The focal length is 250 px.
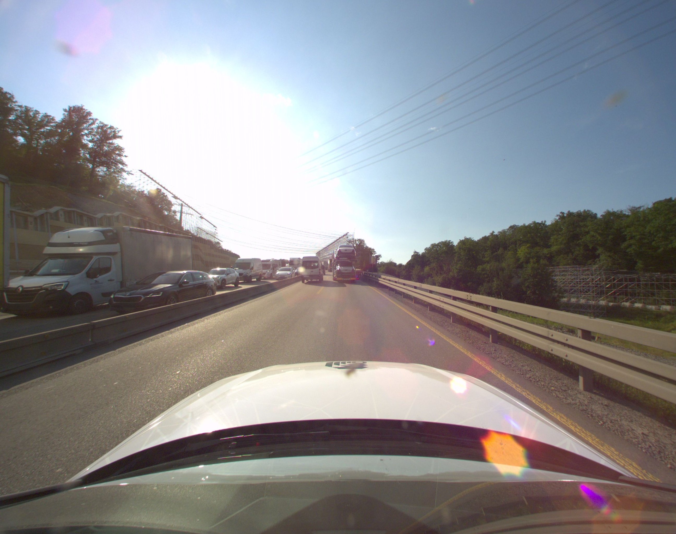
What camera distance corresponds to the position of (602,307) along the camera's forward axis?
6950cm

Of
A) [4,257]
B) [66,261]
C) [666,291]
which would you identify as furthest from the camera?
[666,291]

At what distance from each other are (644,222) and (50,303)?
122 meters

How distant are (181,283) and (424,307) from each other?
9417 mm

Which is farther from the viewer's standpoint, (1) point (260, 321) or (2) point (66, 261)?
(2) point (66, 261)

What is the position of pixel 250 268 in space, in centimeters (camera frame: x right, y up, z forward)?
(-957, -33, 2632)

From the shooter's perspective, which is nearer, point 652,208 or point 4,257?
point 4,257

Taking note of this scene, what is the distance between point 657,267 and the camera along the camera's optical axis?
243 ft

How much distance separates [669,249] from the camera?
238ft

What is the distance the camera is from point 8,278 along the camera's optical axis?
6659 mm

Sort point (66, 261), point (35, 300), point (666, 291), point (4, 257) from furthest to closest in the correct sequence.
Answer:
1. point (666, 291)
2. point (66, 261)
3. point (35, 300)
4. point (4, 257)

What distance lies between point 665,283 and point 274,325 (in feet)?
383

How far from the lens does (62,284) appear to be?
27.2ft

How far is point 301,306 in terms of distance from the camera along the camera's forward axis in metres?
9.85

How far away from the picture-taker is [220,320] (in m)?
7.37

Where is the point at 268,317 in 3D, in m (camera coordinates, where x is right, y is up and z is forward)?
(-2.27, -1.58, 7.72)

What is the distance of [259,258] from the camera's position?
3019cm

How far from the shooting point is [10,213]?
22.1 feet

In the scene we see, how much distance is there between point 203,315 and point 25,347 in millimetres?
4359

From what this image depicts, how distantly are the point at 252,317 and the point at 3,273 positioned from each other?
20.7 feet

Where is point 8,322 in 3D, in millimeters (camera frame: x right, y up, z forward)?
(-9897, -1671, 7498)

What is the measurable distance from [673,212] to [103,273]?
11193cm

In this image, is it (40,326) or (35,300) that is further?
(35,300)
